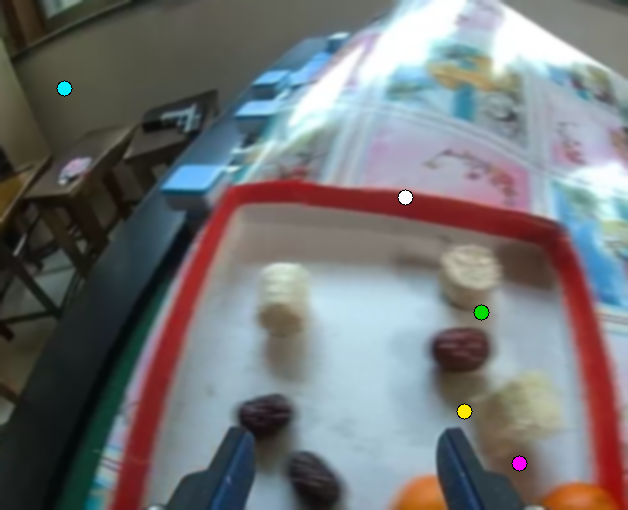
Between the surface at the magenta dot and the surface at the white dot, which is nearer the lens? The surface at the magenta dot
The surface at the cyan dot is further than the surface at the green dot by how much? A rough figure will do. 46 inches
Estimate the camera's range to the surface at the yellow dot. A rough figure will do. 7 inches
